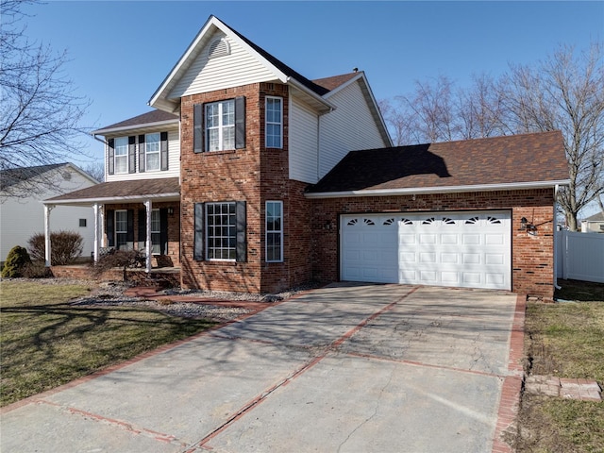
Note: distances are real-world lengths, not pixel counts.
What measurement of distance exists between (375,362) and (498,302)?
17.3 feet

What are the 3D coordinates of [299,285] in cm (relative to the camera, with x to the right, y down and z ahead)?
(-7, 184, 1249)

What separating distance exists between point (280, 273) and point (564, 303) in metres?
7.39

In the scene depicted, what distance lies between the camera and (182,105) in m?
12.7

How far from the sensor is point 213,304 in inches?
401

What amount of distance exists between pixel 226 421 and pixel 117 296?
28.1 ft

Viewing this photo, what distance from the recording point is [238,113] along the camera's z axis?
38.5 ft

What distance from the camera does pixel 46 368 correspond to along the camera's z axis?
18.9ft

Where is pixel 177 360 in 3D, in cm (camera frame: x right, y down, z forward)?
(-187, 203, 603)

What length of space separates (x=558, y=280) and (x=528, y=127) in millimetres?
11824

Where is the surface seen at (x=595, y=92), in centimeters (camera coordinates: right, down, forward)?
(1460, -665, 1994)

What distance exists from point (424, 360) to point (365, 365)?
0.88m

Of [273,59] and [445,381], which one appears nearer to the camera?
[445,381]

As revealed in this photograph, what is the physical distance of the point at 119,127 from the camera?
663 inches

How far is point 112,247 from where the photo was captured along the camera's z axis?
1727cm

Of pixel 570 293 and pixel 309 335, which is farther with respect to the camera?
pixel 570 293

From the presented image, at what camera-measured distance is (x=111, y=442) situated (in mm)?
3758

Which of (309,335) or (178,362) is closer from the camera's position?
(178,362)

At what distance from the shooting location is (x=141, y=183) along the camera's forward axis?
16.3 m

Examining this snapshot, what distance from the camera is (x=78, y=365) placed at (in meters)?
5.84

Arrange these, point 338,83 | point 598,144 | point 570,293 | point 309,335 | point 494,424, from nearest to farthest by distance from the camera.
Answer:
1. point 494,424
2. point 309,335
3. point 570,293
4. point 338,83
5. point 598,144

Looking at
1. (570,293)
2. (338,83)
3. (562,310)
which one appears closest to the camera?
(562,310)

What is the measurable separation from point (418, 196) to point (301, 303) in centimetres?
486
